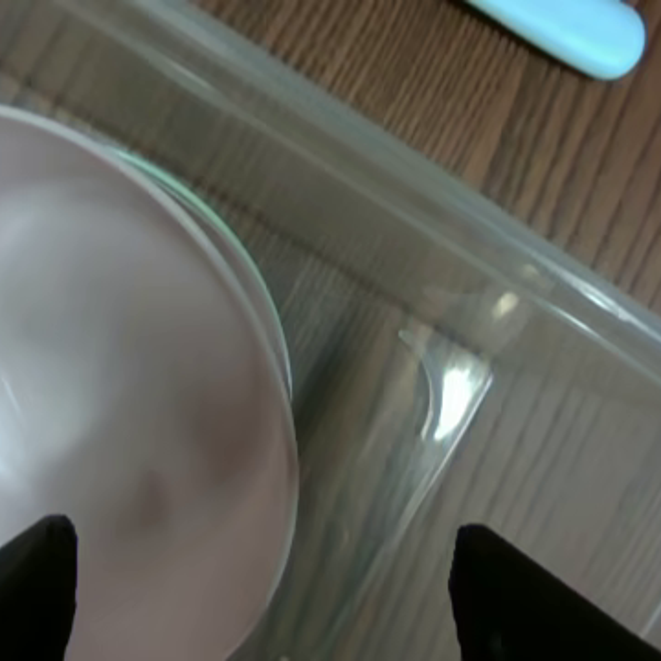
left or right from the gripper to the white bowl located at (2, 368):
left
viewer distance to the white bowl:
0.167 m
